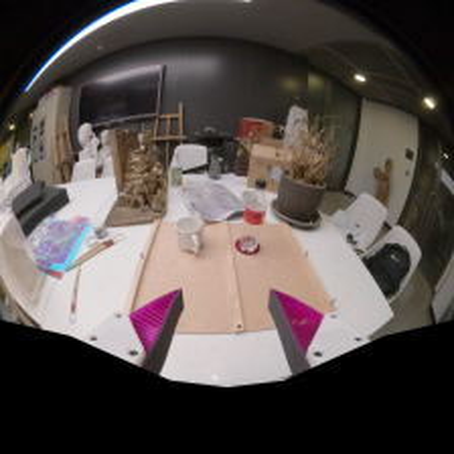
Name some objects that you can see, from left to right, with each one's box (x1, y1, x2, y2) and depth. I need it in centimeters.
paintbrush: [67, 233, 126, 272]; 53.3 cm
white chair: [101, 156, 114, 178]; 156.6 cm
wooden easel: [152, 103, 186, 168]; 217.4 cm
plastic bottle: [168, 152, 182, 186]; 92.8 cm
white chair: [174, 144, 207, 172]; 179.3 cm
white mug: [176, 217, 203, 253]; 59.1 cm
newspaper: [180, 180, 245, 221]; 85.9 cm
plastic bottle: [239, 180, 268, 253]; 49.3 cm
cardboard box: [247, 144, 290, 193]; 97.0 cm
potted dried plant: [278, 116, 336, 223]; 66.8 cm
newspaper: [330, 209, 365, 251]; 117.8 cm
white chair: [345, 193, 387, 249]; 119.9 cm

